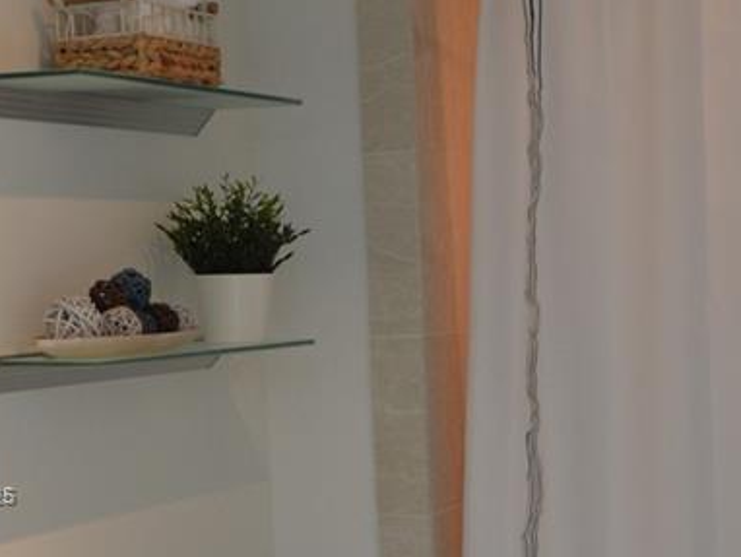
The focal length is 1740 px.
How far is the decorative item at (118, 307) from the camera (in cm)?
256.1
